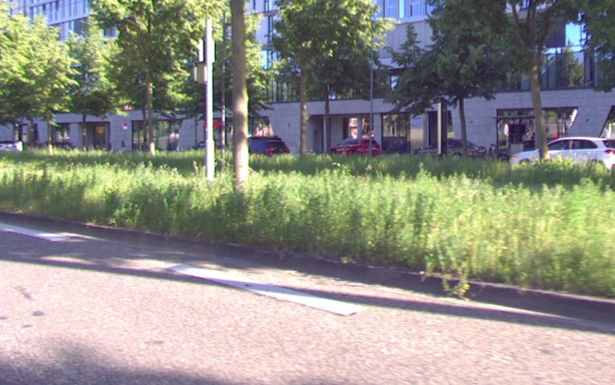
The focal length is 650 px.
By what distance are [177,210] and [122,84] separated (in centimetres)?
4572

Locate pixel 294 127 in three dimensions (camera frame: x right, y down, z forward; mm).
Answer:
(-1105, -5917, 60875)

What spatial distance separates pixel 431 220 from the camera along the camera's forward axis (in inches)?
290

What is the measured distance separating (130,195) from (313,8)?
1415 centimetres

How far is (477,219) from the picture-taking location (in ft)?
22.6

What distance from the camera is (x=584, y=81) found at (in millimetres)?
41170

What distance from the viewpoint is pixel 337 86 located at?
38.8m

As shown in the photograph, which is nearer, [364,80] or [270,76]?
[364,80]

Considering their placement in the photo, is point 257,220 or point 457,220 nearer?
point 457,220

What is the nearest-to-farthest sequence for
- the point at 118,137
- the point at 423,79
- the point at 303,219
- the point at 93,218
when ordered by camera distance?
the point at 303,219 < the point at 93,218 < the point at 423,79 < the point at 118,137

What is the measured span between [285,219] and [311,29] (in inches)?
674

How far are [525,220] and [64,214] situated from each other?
7.51m

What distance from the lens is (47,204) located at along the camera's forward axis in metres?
12.0

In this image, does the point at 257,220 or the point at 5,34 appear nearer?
the point at 257,220

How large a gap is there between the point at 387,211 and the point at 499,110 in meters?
41.2

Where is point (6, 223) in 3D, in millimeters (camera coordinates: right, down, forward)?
(-5015, 452, 11968)

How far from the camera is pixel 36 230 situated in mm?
11027

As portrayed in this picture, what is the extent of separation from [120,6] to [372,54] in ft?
49.5

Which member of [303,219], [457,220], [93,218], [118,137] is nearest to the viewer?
[457,220]

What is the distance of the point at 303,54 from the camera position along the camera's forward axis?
24362 millimetres

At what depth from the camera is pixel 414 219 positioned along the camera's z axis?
25.3ft

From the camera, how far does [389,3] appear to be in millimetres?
49237

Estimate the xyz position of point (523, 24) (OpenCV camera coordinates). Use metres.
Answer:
(6.18, -4.66, 17.59)
